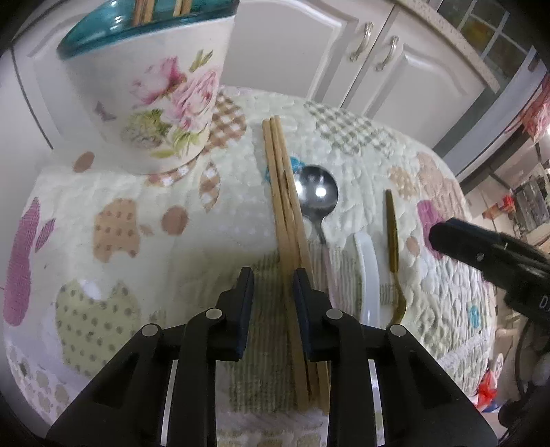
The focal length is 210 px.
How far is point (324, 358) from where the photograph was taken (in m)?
0.066

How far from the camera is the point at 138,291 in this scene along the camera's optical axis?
0.351ft

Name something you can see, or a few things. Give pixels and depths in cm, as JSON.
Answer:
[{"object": "loose chopsticks", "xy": [284, 193], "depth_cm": 15.0}]

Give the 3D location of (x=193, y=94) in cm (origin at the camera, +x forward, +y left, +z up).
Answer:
(10.0, 4.6, 7.6)

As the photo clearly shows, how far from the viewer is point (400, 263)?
0.512 ft

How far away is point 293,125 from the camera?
0.654ft

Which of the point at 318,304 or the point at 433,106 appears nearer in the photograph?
the point at 318,304

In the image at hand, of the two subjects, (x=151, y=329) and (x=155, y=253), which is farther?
(x=155, y=253)

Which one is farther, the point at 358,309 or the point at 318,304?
the point at 358,309

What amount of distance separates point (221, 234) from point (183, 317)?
0.191 ft

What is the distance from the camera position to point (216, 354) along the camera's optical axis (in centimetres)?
6.5

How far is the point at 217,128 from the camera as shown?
0.177 metres

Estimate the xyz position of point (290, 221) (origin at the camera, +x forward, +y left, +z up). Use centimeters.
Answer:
(14.3, -1.2, 0.2)

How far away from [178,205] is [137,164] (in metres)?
0.047

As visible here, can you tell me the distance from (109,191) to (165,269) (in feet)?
0.273

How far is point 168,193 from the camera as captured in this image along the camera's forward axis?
140mm

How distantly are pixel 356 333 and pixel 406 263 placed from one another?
0.415 ft

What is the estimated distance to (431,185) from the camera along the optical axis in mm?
220
